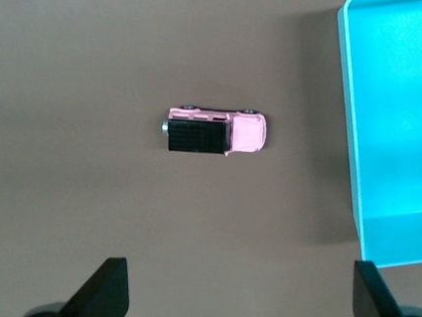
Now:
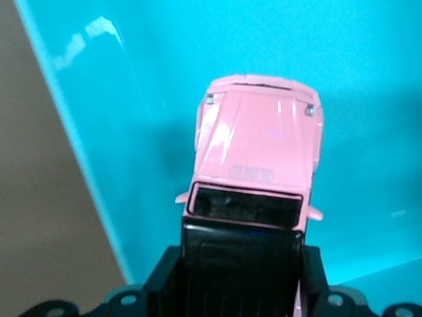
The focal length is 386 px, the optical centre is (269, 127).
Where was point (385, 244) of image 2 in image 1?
out of view
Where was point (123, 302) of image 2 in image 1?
on the gripper
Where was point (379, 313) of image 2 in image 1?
on the gripper
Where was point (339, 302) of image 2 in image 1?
on the gripper
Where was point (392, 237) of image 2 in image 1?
out of view
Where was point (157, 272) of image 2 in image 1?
on the gripper
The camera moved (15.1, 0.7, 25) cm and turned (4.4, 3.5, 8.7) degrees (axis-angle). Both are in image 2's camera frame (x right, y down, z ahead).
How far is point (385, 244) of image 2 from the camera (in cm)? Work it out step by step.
Match in image 1: out of view, so can't triangulate
Estimated depth ≈ 29.3 cm
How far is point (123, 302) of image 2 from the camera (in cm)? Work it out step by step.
Match in image 1: it moves with the camera, so can't triangulate
Estimated depth ≈ 11.4 cm
